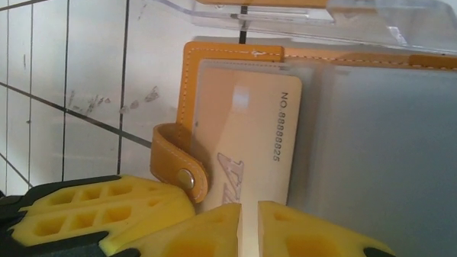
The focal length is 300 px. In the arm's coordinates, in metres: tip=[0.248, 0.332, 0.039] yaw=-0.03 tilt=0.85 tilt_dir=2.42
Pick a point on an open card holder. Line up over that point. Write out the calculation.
Open card holder: at (366, 149)
Spot straight below the gripper: (281, 204)
Gap right in the image ~ 0.027 m
Gap up in the image ~ 0.020 m
Image right, in the arm's axes = (cos(yaw), sin(yaw)) = (cos(-0.03), sin(-0.03)) = (1.000, -0.030)
Image up, in the arm's axes = (-sin(yaw), cos(yaw)) = (0.030, 1.000)
Move = gap right * image right + gap up * image up = 0.027 * (1.000, -0.030) + 0.020 * (0.030, 1.000) = (0.028, 0.019) m
Target = tip + move = (0.248, 0.332) + (0.028, 0.019) = (0.276, 0.351) m
Length of the move = sqrt(0.028**2 + 0.019**2) = 0.034 m
Lined up to begin with (within 0.02 m)? 0.034 >= 0.02, so no
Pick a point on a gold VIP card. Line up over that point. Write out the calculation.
Gold VIP card: at (248, 114)
Spot straight below the gripper: (281, 204)
Gap right in the image ~ -0.014 m
Gap up in the image ~ 0.032 m
Image right, in the arm's axes = (cos(yaw), sin(yaw)) = (cos(-0.03), sin(-0.03)) = (1.000, -0.030)
Image up, in the arm's axes = (-sin(yaw), cos(yaw)) = (0.030, 1.000)
Move = gap right * image right + gap up * image up = -0.014 * (1.000, -0.030) + 0.032 * (0.030, 1.000) = (-0.013, 0.032) m
Target = tip + move = (0.248, 0.332) + (-0.013, 0.032) = (0.235, 0.364) m
Length of the move = sqrt((-0.013)**2 + 0.032**2) = 0.035 m
Lined up to begin with (within 0.02 m)? 0.035 >= 0.02, so no
